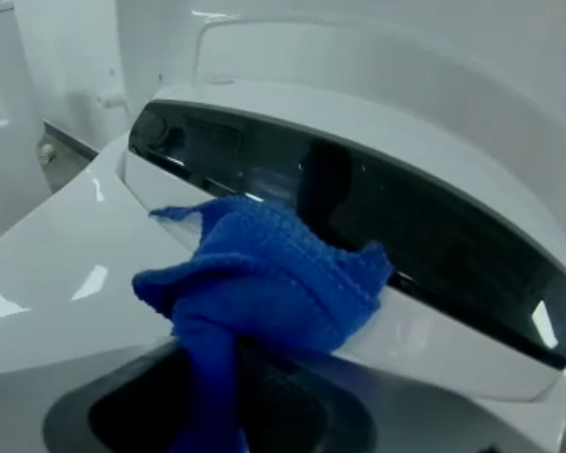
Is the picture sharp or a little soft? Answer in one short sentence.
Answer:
The picture is a little soft, without much fine detail.
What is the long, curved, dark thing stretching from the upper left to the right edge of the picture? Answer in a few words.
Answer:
A glossy black panel
So how far away from us is the surface at (x=37, y=273) in this picture?
Answer:
9.6 centimeters
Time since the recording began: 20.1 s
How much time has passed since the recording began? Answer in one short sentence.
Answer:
20.1 seconds have passed since the recording began.
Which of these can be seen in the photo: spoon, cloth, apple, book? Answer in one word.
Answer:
Cloth
What is the depth value of the blue cloth at (x=259, y=273)?
Answer:
10.0 centimeters
